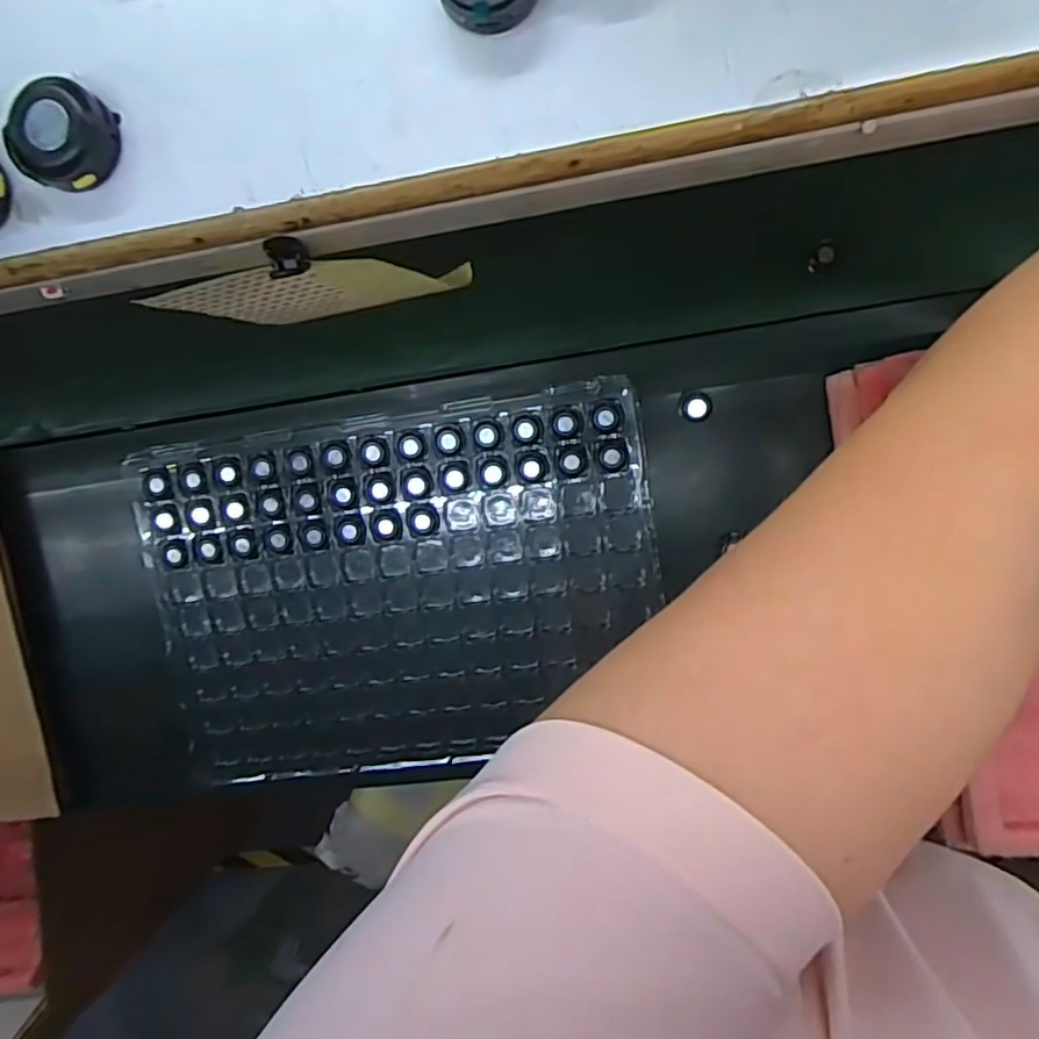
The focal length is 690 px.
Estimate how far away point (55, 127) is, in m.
0.198
